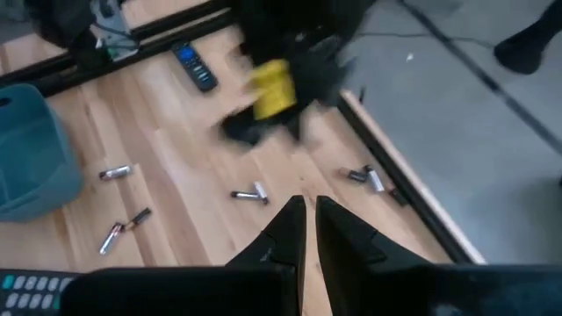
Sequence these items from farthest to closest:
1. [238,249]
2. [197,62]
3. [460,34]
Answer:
[460,34]
[197,62]
[238,249]

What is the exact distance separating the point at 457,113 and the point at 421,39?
0.581m

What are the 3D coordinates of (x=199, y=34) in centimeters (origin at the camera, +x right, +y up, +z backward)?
(-18.7, 27.0, -61.5)

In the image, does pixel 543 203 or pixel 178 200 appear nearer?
pixel 178 200

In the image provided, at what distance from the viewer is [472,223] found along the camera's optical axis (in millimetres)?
1313

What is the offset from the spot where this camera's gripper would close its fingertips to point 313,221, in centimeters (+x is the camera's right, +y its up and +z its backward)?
(3.4, -8.1, -34.9)

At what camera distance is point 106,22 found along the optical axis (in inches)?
23.74

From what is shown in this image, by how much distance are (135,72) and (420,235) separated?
61.3 centimetres

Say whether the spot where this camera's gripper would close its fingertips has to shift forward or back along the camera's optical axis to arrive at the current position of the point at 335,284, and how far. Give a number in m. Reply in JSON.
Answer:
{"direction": "back", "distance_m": 0.029}

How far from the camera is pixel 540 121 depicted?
1554mm

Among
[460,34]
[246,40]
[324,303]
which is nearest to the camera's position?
[246,40]

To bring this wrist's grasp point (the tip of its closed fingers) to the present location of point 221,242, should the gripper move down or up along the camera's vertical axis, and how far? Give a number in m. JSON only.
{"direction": "down", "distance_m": 0.111}

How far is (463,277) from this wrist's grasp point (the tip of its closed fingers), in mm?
75

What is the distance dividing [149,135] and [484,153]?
159.4 centimetres

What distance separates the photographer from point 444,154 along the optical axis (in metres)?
1.468

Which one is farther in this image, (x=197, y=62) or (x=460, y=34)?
(x=460, y=34)

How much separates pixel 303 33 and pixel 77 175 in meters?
0.437

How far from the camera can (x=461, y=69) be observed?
1709mm

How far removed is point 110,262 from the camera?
1.403ft

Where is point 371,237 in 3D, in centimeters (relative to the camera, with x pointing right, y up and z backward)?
(2.1, -2.0, -7.1)

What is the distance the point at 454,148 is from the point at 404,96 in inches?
15.54

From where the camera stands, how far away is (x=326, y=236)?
0.087m

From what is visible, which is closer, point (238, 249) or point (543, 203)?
point (238, 249)

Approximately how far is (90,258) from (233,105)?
34.1 centimetres

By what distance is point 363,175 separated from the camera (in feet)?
1.574

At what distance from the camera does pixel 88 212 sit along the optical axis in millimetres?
458

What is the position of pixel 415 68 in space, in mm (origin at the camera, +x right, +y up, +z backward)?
(782, 545, -1713)
